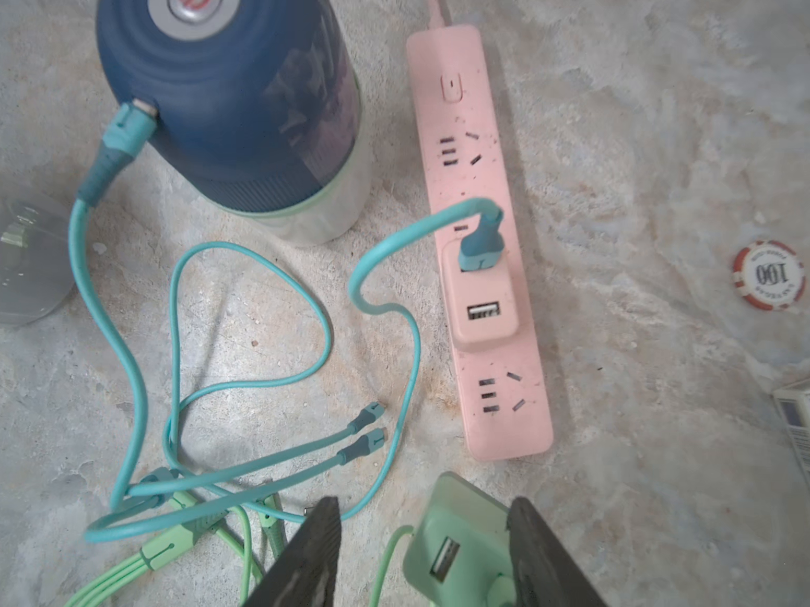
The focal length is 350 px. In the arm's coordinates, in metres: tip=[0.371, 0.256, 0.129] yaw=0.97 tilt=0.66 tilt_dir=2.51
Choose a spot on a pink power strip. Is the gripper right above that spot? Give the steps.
Pink power strip: pixel (494, 342)
Where the gripper would land: (417, 445)
Error right in the image ≈ 0.029 m
Error up in the image ≈ 0.048 m
Image right, in the arm's axes = (cos(yaw), sin(yaw)) = (cos(0.97), sin(0.97)) = (0.565, 0.825)
Image up, in the arm's axes = (-sin(yaw), cos(yaw)) = (-0.825, 0.565)
Move = error right · image right + error up · image up = 0.029 · (0.565, 0.825) + 0.048 · (-0.825, 0.565) = (-0.023, 0.051) m
Goal = tip + move = (0.371, 0.256) + (-0.023, 0.051) = (0.348, 0.307) m
Distance to move = √((-0.023)² + 0.051²) = 0.056 m
Lined up (within 0.02 m)? 0.056 ≥ 0.02, so no
